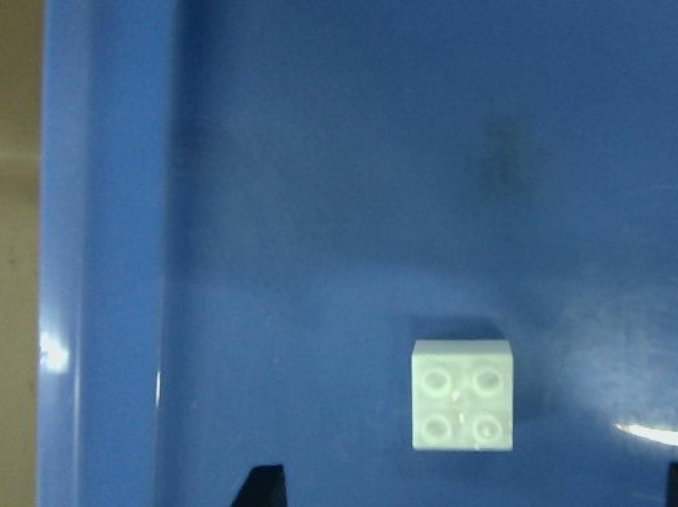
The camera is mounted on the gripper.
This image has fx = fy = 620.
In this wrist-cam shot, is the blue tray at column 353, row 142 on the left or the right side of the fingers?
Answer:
left
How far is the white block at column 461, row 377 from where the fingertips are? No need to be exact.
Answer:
4 centimetres
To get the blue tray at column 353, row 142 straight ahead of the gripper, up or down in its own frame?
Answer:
up
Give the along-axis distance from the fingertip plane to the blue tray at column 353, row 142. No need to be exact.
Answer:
5 centimetres
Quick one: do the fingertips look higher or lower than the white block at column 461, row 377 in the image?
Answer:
lower
